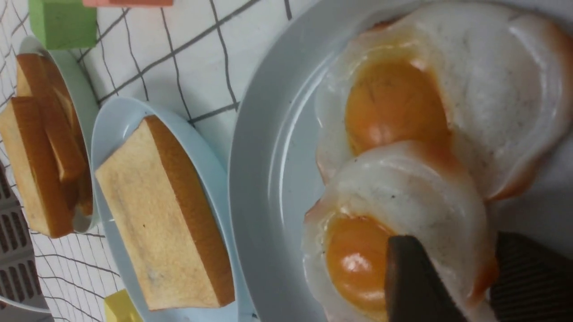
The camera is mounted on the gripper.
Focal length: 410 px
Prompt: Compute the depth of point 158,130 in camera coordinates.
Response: It's 23.8 centimeters away.

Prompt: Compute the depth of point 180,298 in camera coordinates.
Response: It's 26.8 centimeters away.

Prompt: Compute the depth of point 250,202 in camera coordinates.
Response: It's 19.4 centimeters away.

